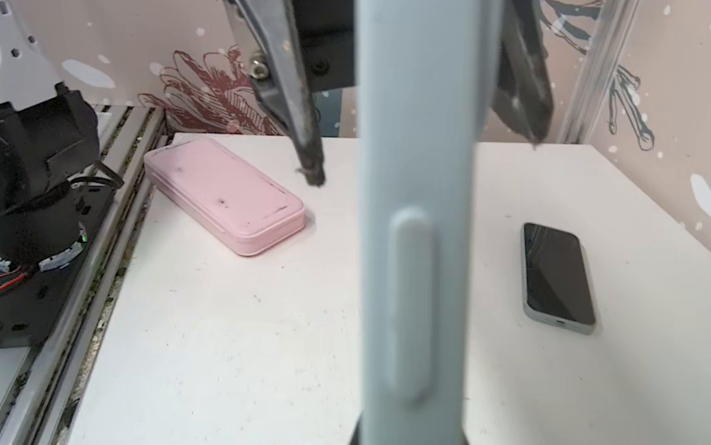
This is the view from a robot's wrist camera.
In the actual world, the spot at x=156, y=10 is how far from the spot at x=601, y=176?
717 mm
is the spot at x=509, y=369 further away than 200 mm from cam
Yes
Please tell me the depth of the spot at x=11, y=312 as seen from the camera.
416 mm
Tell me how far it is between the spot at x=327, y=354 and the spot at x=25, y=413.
211 mm
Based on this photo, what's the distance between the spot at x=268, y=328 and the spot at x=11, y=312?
201 mm
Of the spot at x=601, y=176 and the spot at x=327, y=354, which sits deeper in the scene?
The spot at x=601, y=176
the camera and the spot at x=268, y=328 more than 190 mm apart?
Yes
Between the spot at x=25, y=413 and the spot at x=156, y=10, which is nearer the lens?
The spot at x=25, y=413
